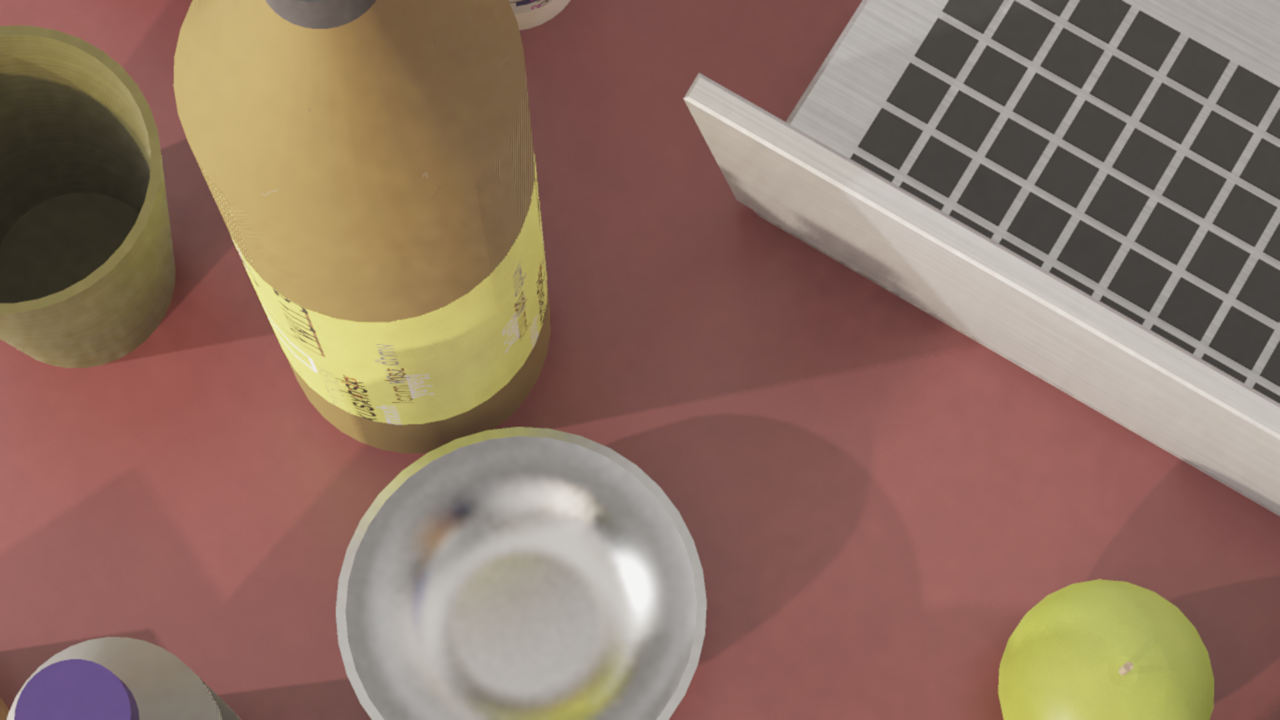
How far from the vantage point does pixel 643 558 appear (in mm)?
876

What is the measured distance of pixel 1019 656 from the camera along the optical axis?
83.6cm

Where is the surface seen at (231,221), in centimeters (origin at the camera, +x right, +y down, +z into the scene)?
(-10.7, -3.6, 71.3)

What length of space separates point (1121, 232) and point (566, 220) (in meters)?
0.185

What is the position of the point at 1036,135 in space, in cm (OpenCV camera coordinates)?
(13.3, -7.5, 91.4)

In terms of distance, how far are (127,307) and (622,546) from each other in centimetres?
17.4

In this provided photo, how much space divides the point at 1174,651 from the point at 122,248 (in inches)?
13.24

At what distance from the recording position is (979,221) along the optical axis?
35.72 inches

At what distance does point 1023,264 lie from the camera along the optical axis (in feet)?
2.323

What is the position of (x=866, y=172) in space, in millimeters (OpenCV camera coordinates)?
(59, -49, 715)

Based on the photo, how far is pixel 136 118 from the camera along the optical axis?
0.827 meters

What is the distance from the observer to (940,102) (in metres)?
0.917

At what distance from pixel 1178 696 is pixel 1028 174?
0.619ft

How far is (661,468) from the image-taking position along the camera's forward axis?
897 millimetres

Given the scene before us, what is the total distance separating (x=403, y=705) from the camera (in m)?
0.859

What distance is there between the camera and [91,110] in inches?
33.72

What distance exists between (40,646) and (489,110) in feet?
0.992

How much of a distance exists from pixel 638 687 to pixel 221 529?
14.7cm
